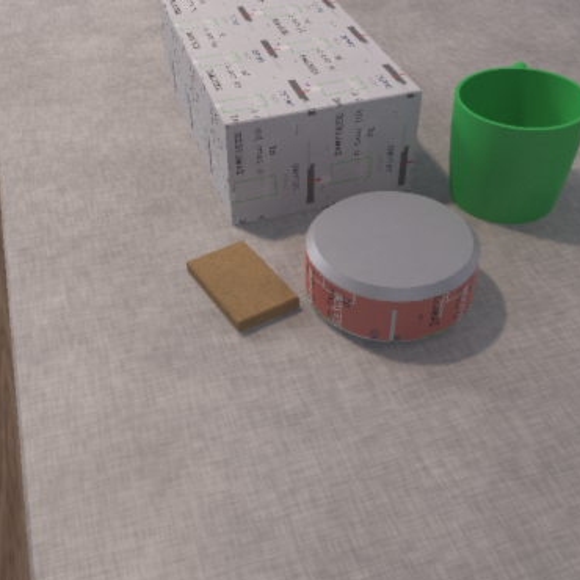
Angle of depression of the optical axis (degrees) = 42
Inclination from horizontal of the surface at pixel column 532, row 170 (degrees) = 86
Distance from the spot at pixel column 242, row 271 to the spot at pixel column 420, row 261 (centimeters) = 9
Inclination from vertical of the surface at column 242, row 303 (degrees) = 90
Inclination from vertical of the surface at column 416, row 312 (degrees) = 0
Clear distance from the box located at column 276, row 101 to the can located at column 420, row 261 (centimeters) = 4
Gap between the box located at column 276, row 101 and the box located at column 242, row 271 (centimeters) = 2
